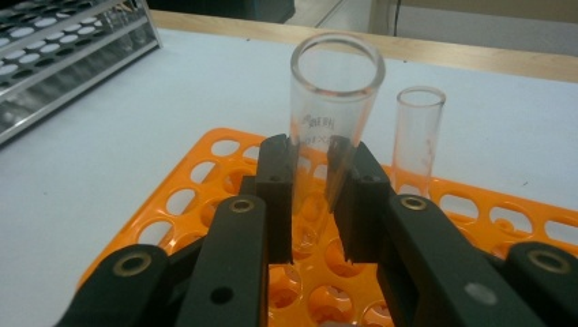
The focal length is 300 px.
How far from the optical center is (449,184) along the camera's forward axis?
15.3 centimetres

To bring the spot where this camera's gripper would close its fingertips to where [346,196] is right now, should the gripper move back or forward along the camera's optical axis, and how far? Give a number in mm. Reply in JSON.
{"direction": "back", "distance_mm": 29}

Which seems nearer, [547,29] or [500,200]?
[500,200]

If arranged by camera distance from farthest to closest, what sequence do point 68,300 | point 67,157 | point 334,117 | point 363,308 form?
point 67,157 > point 68,300 > point 363,308 > point 334,117

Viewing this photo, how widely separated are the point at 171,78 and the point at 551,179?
36.3cm

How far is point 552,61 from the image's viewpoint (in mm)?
347

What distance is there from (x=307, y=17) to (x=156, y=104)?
7.042ft

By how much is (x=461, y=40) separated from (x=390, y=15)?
58.1 cm

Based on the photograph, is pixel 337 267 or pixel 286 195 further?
pixel 337 267

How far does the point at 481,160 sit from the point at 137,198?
264 millimetres

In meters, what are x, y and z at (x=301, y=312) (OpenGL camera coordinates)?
(0.005, -0.059, -0.116)

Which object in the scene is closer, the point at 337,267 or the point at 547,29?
the point at 337,267

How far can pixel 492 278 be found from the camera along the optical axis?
51 mm

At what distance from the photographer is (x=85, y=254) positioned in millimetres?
195

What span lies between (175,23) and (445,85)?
1.440 ft

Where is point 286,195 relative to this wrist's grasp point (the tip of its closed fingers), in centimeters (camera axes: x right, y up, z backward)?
(-0.9, -0.2, 3.4)

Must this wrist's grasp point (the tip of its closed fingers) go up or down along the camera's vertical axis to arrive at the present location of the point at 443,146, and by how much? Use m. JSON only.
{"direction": "up", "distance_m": 0.020}

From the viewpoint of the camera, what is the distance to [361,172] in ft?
0.268

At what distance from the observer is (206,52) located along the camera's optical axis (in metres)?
0.377

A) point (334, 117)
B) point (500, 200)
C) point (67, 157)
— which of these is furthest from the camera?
point (67, 157)

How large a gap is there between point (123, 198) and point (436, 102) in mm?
222

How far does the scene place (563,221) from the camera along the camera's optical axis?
0.136 meters

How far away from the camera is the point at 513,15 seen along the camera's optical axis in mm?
1218

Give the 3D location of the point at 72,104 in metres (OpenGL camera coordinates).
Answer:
(-0.231, 0.063, -0.315)

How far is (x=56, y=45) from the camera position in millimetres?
298

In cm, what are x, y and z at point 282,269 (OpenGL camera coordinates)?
(-0.2, -4.6, -12.9)

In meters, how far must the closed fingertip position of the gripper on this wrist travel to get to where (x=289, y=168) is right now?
0.030
